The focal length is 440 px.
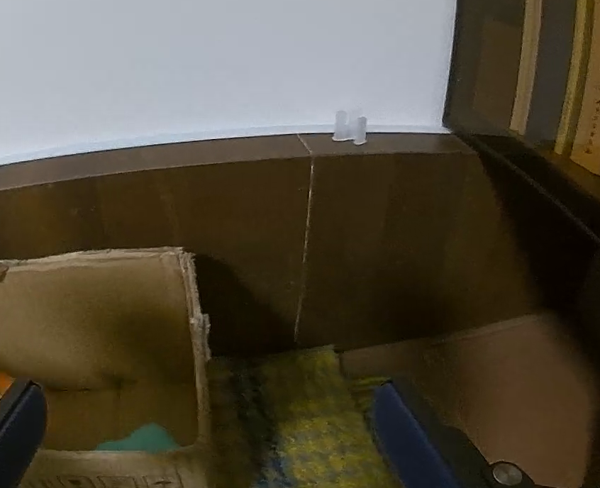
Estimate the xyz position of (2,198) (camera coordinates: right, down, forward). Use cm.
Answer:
(-19.7, -3.3, 24.3)

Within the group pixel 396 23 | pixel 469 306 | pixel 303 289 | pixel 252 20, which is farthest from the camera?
pixel 469 306

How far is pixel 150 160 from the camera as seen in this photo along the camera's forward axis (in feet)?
0.906

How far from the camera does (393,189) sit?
13.09 inches

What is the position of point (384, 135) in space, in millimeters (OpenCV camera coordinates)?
(70, -85, 339)

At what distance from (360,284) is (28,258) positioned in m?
0.271

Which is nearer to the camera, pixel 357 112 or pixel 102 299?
pixel 102 299

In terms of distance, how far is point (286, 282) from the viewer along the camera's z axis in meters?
0.355

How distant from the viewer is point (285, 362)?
391mm

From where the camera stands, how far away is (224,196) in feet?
0.968

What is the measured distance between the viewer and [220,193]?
29.3 cm

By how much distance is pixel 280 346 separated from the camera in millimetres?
398

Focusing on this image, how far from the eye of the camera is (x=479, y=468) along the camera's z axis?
7.2 cm

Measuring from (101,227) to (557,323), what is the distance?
529 mm

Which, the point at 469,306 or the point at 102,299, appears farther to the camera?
the point at 469,306

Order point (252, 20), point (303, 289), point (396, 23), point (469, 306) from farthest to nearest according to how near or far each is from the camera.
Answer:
1. point (469, 306)
2. point (303, 289)
3. point (396, 23)
4. point (252, 20)

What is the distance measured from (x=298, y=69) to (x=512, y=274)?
311 mm

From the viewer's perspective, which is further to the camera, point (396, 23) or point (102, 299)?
point (396, 23)

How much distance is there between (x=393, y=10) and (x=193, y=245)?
239 millimetres

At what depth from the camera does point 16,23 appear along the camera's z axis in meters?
0.221

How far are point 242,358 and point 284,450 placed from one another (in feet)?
0.325

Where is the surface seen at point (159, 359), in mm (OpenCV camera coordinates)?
(-111, 93, 330)

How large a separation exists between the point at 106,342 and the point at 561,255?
48.7 centimetres
